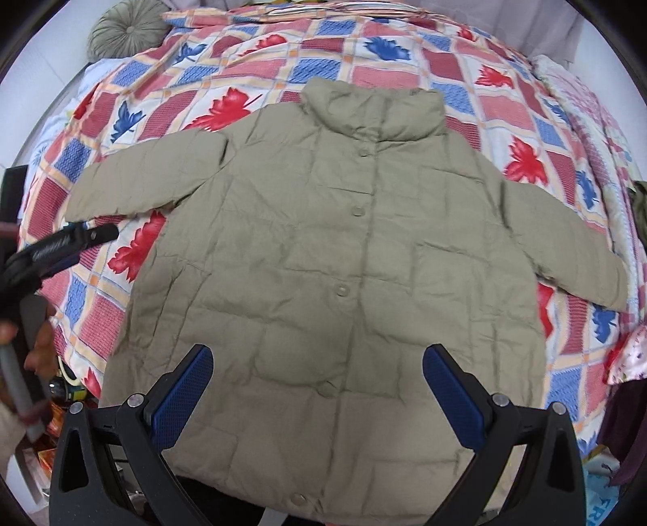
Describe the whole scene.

A khaki quilted jacket with a row of buttons is spread out on a bed, over a patchwork-style cover with red and blue leaf shapes. Two black gripper jaws with blue pads reach in from the bottom of the view. At the left, a hand holds another black device, and a round pleated green cushion sits at the top left.

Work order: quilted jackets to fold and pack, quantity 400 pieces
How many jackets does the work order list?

The work order lists 400 pieces.

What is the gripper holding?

The gripper's jaws are open and not holding anything.

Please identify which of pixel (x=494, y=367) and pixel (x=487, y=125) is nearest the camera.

Pixel (x=494, y=367) is closer to the camera.

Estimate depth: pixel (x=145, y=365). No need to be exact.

About 24 centimeters.

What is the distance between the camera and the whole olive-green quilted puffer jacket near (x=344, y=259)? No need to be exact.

That's 28 centimeters.

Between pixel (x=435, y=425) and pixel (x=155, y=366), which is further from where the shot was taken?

Pixel (x=155, y=366), by depth.

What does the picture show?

A buttoned khaki quilted jacket lies flat on a bed with a colourful leaf-patterned cover, with open gripper jaws in front of it.

